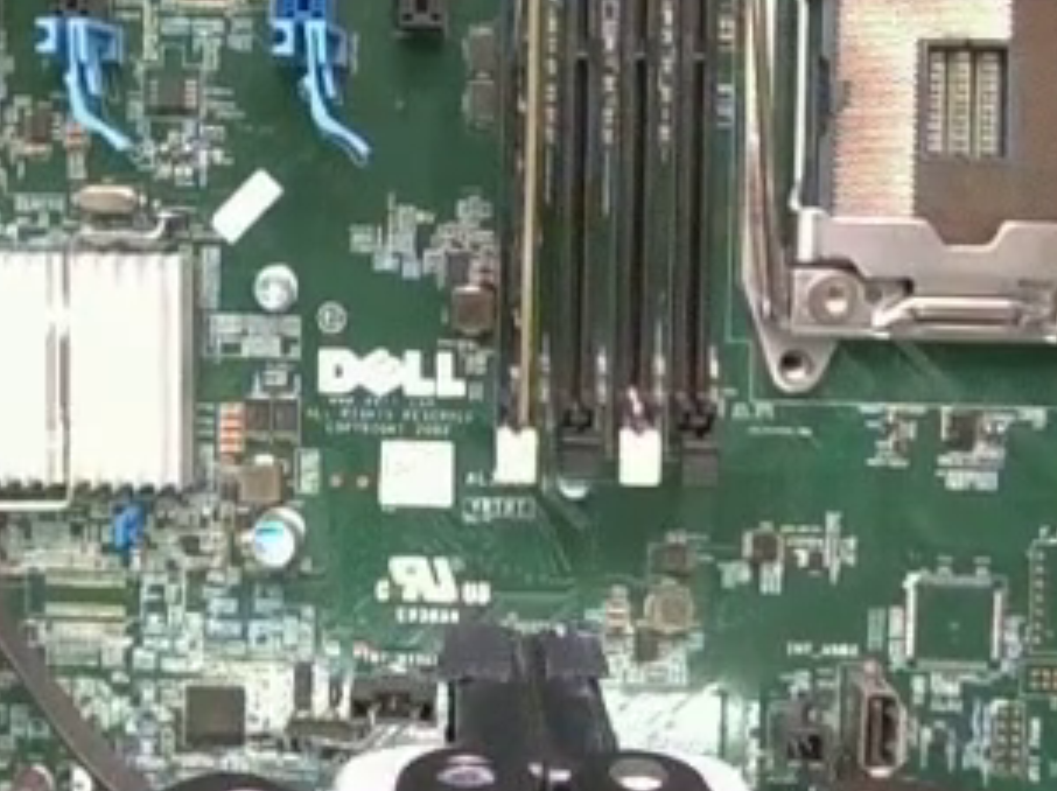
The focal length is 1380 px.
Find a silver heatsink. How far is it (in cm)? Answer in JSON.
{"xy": [68, 369], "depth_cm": 24.5}
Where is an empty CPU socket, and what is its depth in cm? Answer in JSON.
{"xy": [974, 78], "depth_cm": 24.3}
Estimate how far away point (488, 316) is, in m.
0.25
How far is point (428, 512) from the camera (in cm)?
24.9
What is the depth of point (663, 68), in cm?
24.4
